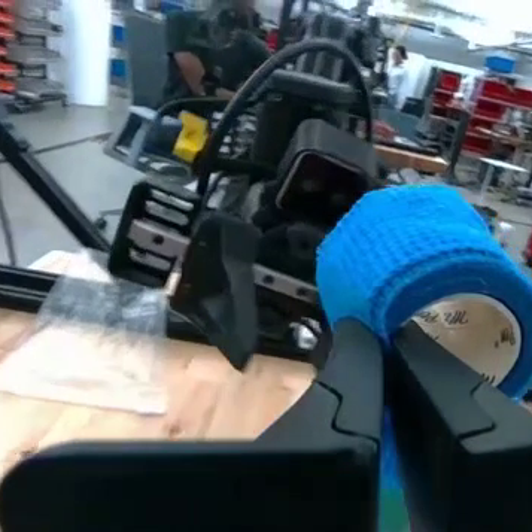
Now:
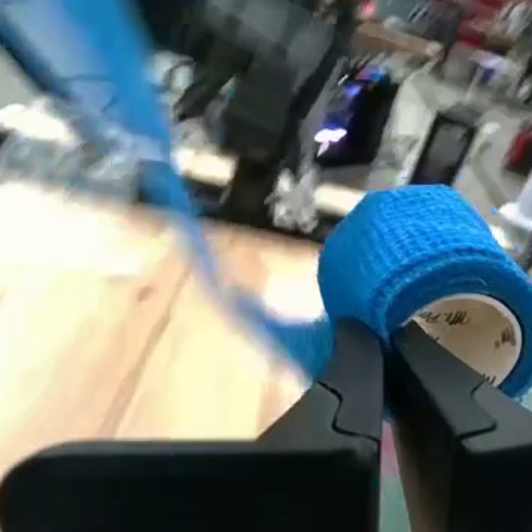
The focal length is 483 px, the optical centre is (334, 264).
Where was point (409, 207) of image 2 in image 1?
moved
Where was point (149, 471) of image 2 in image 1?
on the gripper
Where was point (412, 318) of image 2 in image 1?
on the gripper
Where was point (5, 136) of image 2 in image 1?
[51, 284]
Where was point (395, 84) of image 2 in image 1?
hidden
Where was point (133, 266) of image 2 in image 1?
[163, 401]
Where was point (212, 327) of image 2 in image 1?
hidden
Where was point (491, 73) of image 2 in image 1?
[500, 174]
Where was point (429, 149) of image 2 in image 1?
hidden
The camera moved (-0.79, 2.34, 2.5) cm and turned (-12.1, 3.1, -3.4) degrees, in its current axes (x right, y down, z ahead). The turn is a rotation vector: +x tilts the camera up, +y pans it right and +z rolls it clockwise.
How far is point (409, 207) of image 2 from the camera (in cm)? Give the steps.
Same point in image 1: it moved, so can't triangulate
Depth ≈ 12.3 cm
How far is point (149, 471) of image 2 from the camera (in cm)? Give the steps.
Same point in image 1: it moves with the camera, so can't triangulate
Depth ≈ 3.4 cm
